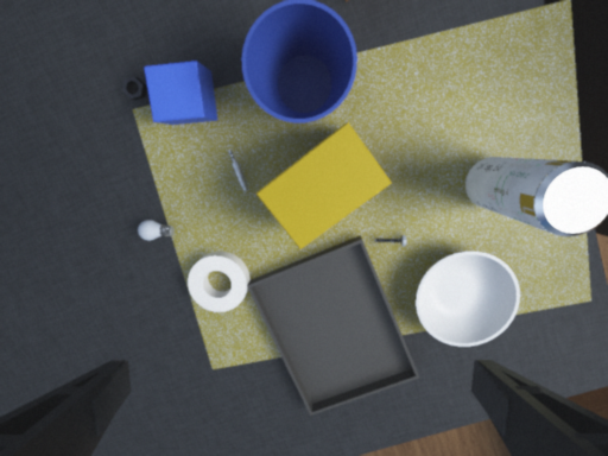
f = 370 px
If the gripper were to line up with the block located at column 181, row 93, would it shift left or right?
left
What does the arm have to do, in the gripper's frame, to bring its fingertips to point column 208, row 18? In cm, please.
9.2 cm left / 19.4 cm up / 29.7 cm forward
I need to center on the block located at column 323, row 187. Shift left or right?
right
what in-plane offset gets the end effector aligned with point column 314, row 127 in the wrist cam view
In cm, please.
1.3 cm right / 9.0 cm up
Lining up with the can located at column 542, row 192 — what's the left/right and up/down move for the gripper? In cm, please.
16.6 cm right / 3.7 cm up
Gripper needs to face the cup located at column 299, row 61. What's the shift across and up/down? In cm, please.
0.2 cm left / 15.3 cm up
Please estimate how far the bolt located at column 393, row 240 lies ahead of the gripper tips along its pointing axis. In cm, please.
28.3 cm
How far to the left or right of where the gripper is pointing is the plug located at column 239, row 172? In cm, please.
6.6 cm left
